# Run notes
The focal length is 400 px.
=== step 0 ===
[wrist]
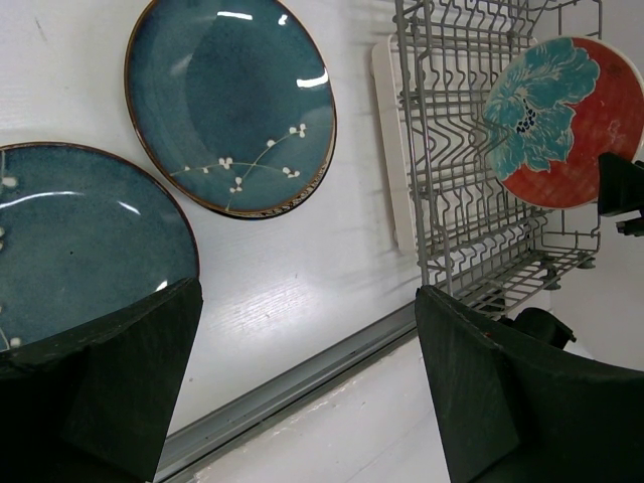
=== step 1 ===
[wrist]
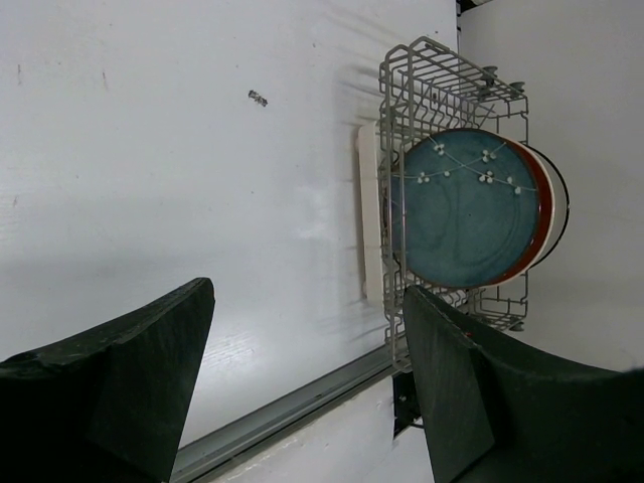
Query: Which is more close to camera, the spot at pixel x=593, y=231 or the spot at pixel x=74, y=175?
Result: The spot at pixel x=74, y=175 is in front.
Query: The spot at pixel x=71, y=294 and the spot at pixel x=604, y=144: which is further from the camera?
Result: It would be the spot at pixel x=604, y=144.
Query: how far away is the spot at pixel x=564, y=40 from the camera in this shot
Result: 79 cm, roughly.
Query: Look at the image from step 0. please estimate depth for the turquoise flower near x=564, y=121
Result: Looks like 51 cm.
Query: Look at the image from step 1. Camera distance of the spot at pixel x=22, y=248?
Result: The spot at pixel x=22, y=248 sits about 32 cm away.
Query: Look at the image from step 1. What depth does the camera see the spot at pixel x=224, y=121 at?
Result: Close to 45 cm.
